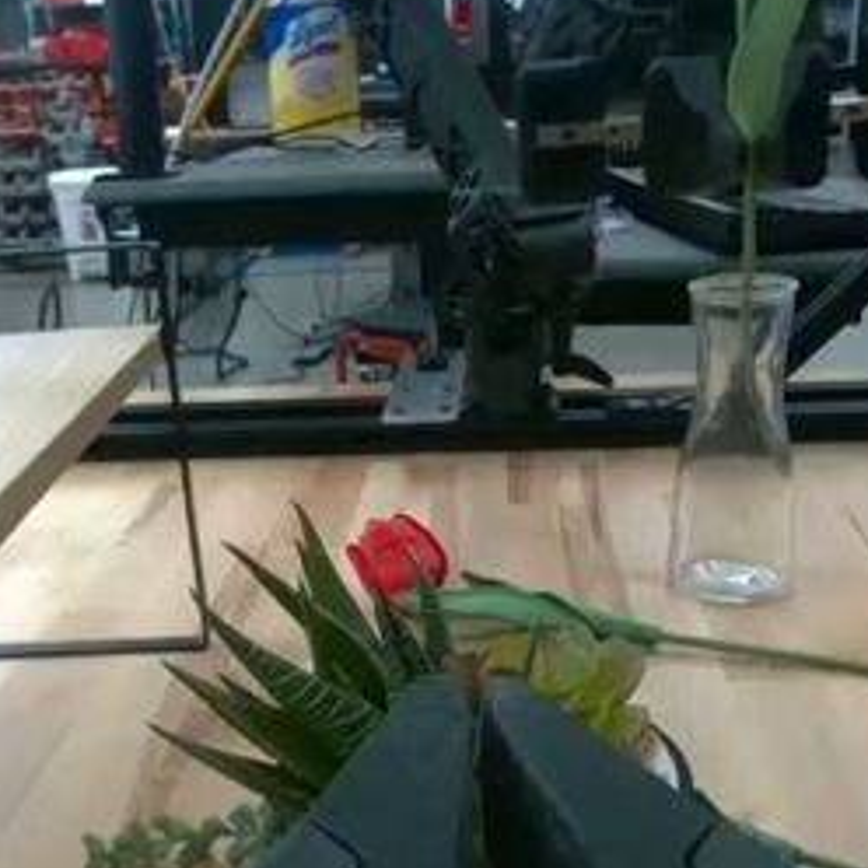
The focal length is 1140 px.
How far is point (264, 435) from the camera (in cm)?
81.7
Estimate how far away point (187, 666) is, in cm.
54.3
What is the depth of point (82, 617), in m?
0.593
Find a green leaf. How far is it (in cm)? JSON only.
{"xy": [775, 15], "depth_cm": 43.9}
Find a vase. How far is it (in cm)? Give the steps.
Pixel: (729, 565)
Opposite edges: (730, 603), (734, 274)
Size in pixels = sqrt((734 - 730)^2 + (603 - 274)^2) = 329 px
True size ≈ 15.6 cm
Distance from the camera = focal length * true size / size in pixels = 1140 * 15.6 / 329 = 54.1 cm
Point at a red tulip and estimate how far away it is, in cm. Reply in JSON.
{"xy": [379, 565], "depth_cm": 55.4}
